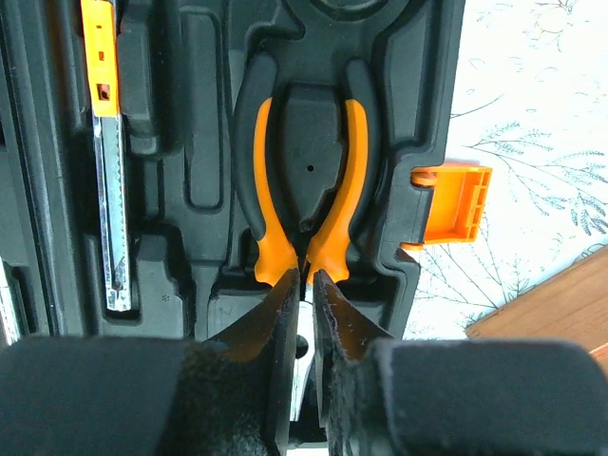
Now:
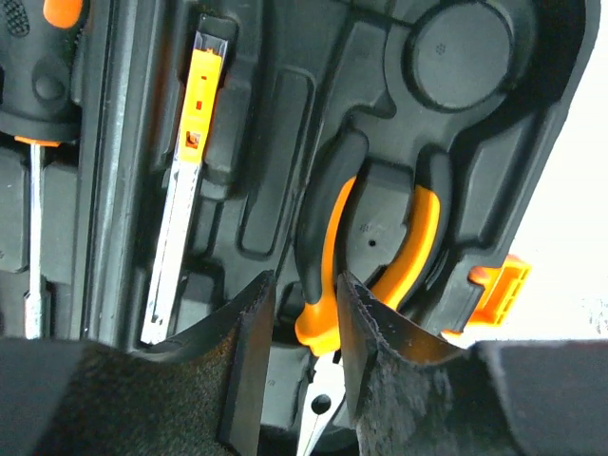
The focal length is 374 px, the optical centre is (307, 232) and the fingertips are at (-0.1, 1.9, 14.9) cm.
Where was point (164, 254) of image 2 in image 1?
[108, 216]
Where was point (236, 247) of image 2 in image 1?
[186, 204]
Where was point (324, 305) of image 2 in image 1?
[272, 237]
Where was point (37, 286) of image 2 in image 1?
[4, 273]
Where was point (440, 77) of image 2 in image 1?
out of view
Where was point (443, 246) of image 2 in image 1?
[382, 155]
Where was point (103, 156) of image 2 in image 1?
[23, 124]
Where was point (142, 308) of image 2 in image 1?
[102, 276]
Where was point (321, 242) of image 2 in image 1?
[251, 173]
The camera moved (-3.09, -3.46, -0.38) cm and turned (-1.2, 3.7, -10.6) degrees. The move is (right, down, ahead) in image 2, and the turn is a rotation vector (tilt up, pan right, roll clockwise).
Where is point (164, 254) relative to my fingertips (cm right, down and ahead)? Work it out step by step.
Match in image 1: (108, 216)
Lens distortion: small
Corrected for the turn = (108, 216) rotated by (1.2, -3.7, 10.6) degrees = (83, 167)
Disparity in y = 167 - 254 = -87 px
Pixels from centre = 167 - 232 = -65 px
Depth = (focal length · move down - pixels from centre · move ahead) / disparity = (374 · (-3.46) - (-65) · (-0.38)) / (-87) = (-1294.04 - 24.7) / (-87) = -1318.74 / (-87) = 15.2 cm
Right of the camera = (x - centre x) · depth / focal length = (164 - 307) · 15.2 / 374 = -5.8 cm
Down from the camera = (y - centre y) · depth / focal length = (254 - 232) · 15.2 / 374 = 0.9 cm
Offset = (right, down, depth) - fingertips = (-5.8, 0.9, 15.2) - (-0.1, 1.9, 14.9) = (-5.7, -1.0, 0.3) cm
Between the fingers? no
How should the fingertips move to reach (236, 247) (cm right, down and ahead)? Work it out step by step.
Match in image 1: (186, 204)
Lens distortion: small
Corrected for the turn = (186, 204) rotated by (1.2, -3.7, 10.6) degrees = (167, 171)
Disparity in y = 171 - 247 = -76 px
Pixels from centre = 171 - 232 = -61 px
Depth = (focal length · move down - pixels from centre · move ahead) / disparity = (374 · (-3.46) - (-61) · (-0.38)) / (-76) = (-1294.04 - 23.18) / (-76) = -1317.22 / (-76) = 17.3 cm
Right of the camera = (x - centre x) · depth / focal length = (236 - 307) · 17.3 / 374 = -3.3 cm
Down from the camera = (y - centre y) · depth / focal length = (247 - 232) · 17.3 / 374 = 0.7 cm
Offset = (right, down, depth) - fingertips = (-3.3, 0.7, 17.3) - (-0.1, 1.9, 14.9) = (-3.2, -1.2, 2.4) cm
Between the fingers? no
